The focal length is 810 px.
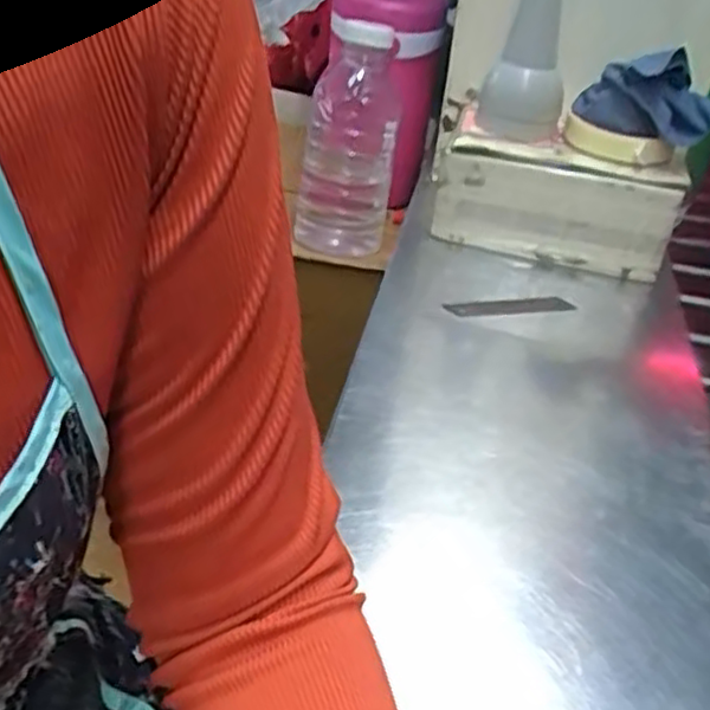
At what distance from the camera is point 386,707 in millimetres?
289

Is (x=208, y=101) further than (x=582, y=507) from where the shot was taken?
No

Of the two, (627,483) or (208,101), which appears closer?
(208,101)

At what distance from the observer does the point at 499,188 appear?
648mm

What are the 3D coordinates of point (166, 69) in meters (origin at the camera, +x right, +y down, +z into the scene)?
(-0.049, -0.075, 0.212)

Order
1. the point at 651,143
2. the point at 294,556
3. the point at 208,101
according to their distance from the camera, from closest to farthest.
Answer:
the point at 208,101
the point at 294,556
the point at 651,143

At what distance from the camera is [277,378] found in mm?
270

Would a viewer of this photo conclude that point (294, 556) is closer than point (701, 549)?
Yes

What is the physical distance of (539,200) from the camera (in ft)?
2.084

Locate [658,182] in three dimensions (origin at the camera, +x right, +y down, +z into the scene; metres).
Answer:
(0.223, -0.127, 0.586)

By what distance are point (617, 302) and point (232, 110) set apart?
503 millimetres

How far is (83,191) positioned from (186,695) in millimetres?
183

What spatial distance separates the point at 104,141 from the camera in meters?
0.207

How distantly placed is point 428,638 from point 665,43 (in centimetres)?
46.5

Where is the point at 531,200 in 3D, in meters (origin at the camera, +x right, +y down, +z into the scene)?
(0.141, -0.123, 0.639)

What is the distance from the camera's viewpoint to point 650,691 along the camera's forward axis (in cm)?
36.1

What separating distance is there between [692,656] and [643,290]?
34.0 centimetres

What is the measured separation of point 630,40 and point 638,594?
0.416m

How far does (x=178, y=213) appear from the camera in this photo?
230 millimetres

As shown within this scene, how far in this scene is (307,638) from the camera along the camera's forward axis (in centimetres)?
29.1

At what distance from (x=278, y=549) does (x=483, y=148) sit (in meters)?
0.426

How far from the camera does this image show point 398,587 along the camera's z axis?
422mm

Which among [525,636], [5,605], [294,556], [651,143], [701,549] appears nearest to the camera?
[5,605]
